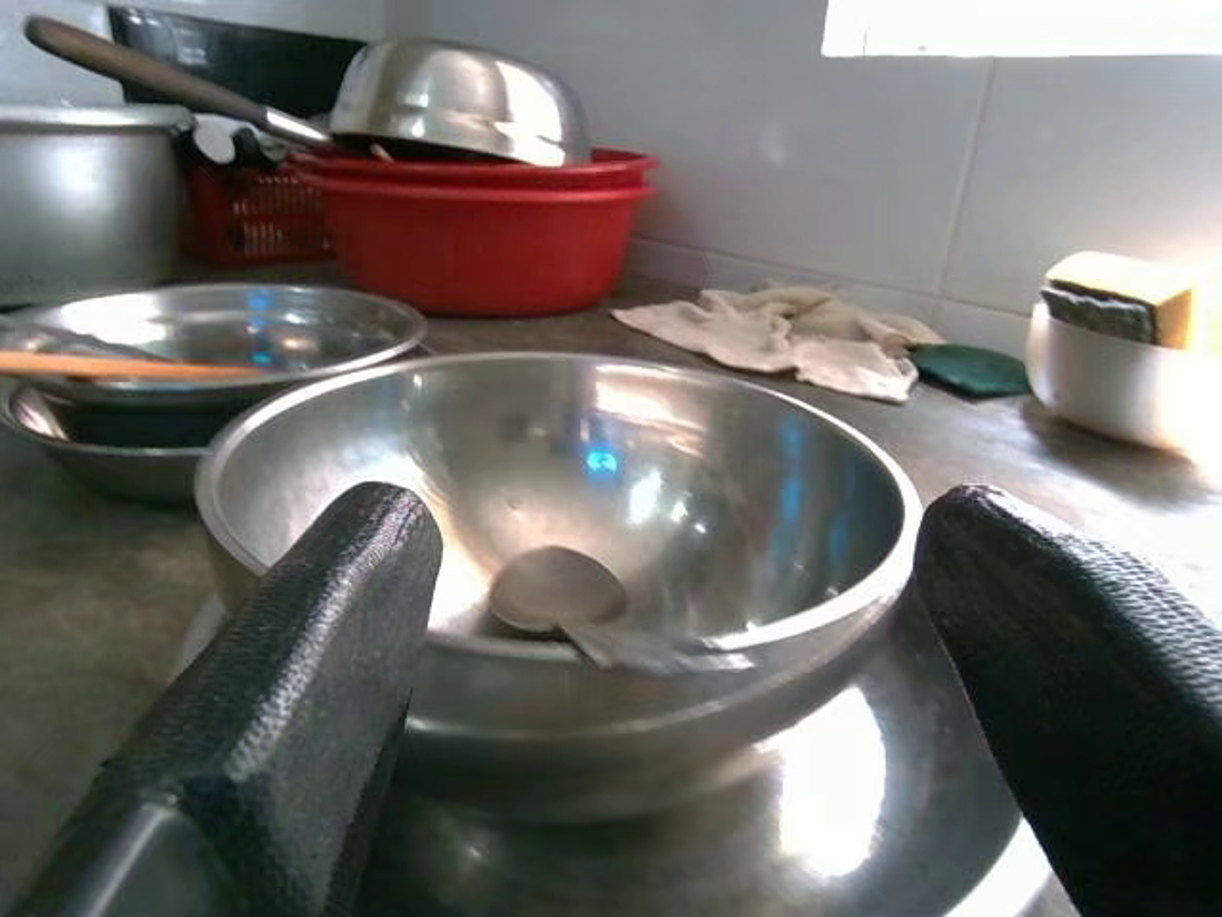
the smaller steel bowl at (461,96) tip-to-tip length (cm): 17
